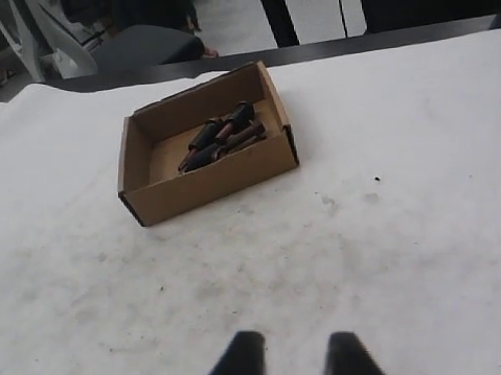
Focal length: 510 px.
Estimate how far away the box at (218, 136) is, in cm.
43.6
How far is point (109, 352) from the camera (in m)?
0.35
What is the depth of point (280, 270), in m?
0.36
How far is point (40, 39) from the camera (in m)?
1.60
